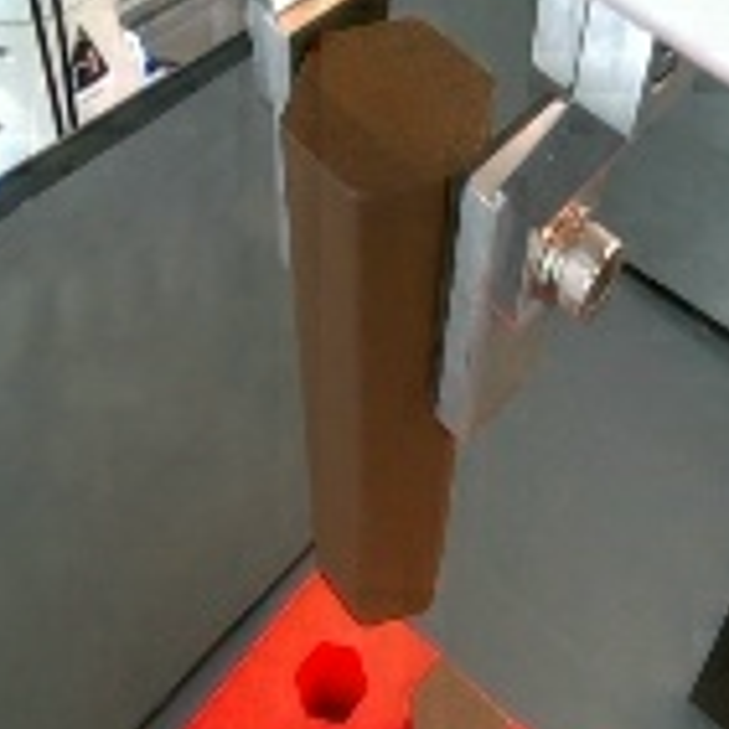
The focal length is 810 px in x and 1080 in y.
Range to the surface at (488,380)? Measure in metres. Around 0.135 m
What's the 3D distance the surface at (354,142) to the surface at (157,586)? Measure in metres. Around 0.350 m
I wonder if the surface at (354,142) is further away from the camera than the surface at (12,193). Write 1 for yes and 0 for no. 0
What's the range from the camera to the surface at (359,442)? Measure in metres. Around 0.149 m
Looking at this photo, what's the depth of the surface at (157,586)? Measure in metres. Around 0.434 m
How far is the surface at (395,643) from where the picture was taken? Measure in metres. Around 0.401 m
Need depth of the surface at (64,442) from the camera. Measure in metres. Around 0.414 m
